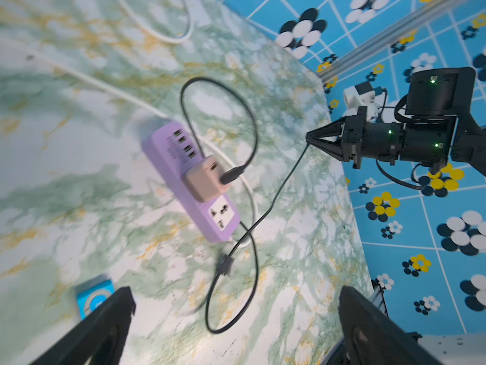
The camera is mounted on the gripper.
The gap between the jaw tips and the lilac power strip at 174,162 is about 8 inches.
